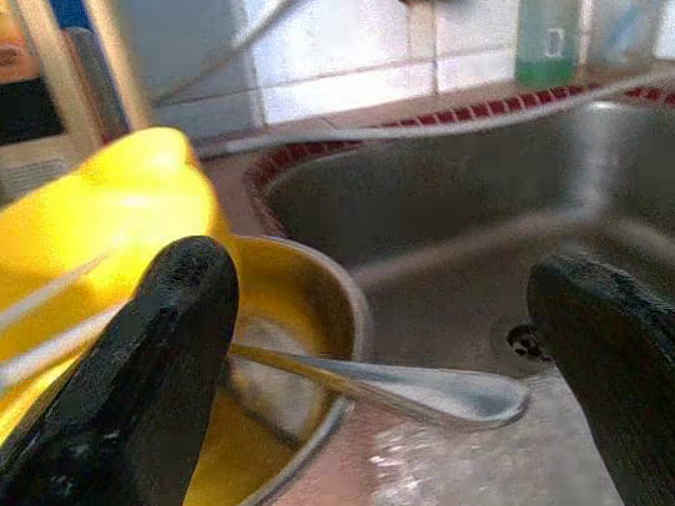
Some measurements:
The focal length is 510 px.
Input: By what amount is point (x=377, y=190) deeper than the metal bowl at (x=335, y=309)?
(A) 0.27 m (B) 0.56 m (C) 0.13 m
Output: (A) 0.27 m
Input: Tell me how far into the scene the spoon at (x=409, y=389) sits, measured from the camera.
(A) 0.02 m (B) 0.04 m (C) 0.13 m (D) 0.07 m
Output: (C) 0.13 m
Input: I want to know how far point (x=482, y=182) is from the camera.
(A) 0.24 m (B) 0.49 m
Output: (B) 0.49 m
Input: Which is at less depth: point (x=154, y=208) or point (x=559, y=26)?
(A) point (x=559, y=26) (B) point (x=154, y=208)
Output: (B) point (x=154, y=208)
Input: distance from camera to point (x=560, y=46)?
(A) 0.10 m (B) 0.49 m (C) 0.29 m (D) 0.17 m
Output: (B) 0.49 m
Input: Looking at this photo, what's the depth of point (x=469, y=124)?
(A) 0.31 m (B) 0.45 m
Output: (B) 0.45 m
